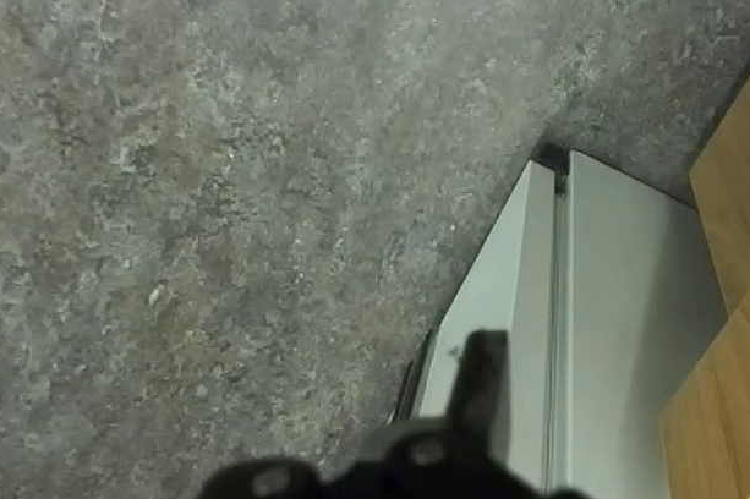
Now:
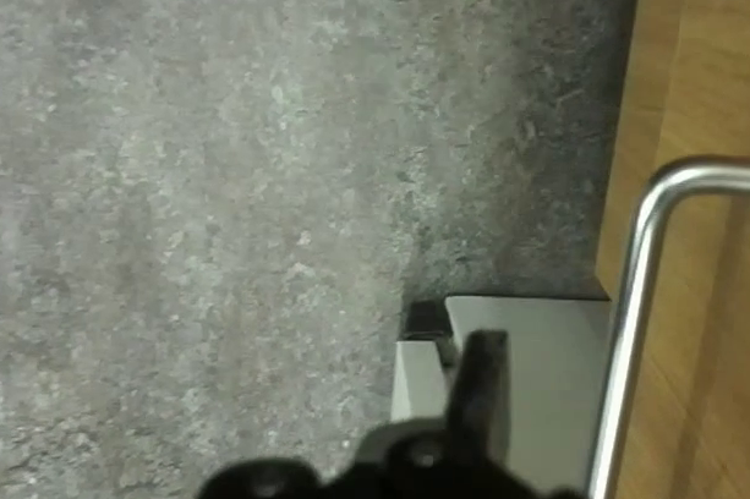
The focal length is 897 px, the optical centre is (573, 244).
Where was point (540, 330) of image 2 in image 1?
[630, 206]
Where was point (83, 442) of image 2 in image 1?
[277, 143]
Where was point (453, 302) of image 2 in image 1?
[575, 155]
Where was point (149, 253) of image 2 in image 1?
[381, 28]
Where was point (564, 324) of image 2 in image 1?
[652, 211]
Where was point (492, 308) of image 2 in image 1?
[601, 173]
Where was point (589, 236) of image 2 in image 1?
[694, 152]
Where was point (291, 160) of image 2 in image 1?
[507, 2]
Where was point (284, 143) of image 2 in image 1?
out of view
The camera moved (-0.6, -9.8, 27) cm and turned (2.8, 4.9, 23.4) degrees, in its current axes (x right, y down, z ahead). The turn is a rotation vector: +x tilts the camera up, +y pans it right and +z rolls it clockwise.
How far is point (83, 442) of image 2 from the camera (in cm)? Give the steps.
Match in image 1: (277, 143)
Lens distortion: small
Without the rotation = (277, 143) rotated by (-2.8, -4.9, -23.4) degrees = (184, 329)
Disparity in y = 329 - 442 = -113 px
Pixels from centre = 329 - 244 = 85 px
Depth = (focal length × move down - pixels from centre × move ahead) / disparity = (897 × (-9.8) - 85 × 27) / (-113) = (-8790.6 - 2295) / (-113) = -11085.6 / (-113) = 98.1 cm
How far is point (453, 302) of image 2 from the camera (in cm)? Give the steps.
Match in image 1: (575, 155)
Lens distortion: small
Without the rotation = (575, 155) rotated by (-2.8, -4.9, -23.4) degrees = (474, 220)
Disparity in y = 220 - 302 = -82 px
Pixels from centre = 220 - 244 = -24 px
Depth = (focal length × move down - pixels from centre × move ahead) / disparity = (897 × (-9.8) - (-24) × 27) / (-82) = (-8790.6 - (-648)) / (-82) = -8142.6 / (-82) = 99.3 cm
